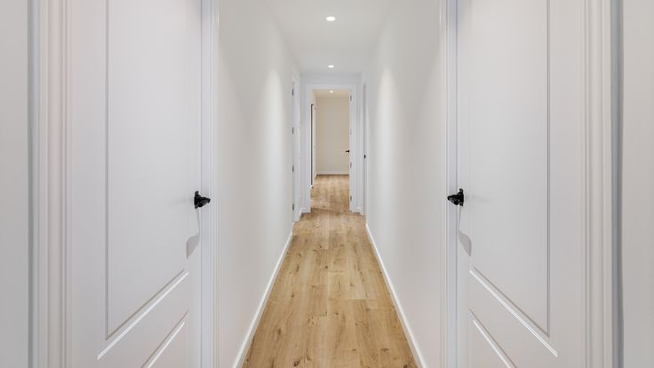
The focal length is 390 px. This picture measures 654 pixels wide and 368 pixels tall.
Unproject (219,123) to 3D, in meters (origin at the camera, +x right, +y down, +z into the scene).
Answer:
(-0.46, -0.26, 1.68)

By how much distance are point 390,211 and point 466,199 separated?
1811mm

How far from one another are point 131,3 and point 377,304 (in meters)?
2.67

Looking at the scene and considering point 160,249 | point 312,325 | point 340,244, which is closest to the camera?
point 160,249

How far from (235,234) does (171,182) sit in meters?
0.88

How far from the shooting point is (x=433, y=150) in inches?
71.2

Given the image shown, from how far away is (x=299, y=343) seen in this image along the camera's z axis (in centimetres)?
244

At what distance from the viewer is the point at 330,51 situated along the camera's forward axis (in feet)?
15.8

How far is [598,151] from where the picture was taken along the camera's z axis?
65 centimetres

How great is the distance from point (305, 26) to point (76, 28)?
3.31 m

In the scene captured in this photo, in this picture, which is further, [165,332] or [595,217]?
[165,332]

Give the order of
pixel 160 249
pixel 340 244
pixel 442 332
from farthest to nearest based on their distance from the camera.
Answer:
pixel 340 244, pixel 442 332, pixel 160 249

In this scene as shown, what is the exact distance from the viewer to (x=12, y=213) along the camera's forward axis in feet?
1.90

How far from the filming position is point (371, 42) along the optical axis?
4.36 metres

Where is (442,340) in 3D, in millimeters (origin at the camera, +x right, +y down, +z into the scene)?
(477, 650, 1633)

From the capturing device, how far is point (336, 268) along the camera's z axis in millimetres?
3945

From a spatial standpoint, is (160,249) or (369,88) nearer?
(160,249)

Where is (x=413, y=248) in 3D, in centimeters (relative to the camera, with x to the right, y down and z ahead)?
(51, 38, 233)

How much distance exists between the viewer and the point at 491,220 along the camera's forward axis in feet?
3.92

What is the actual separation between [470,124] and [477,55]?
0.23m

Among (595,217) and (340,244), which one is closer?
(595,217)

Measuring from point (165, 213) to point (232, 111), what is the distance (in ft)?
2.97

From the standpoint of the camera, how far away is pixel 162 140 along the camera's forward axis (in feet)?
3.75
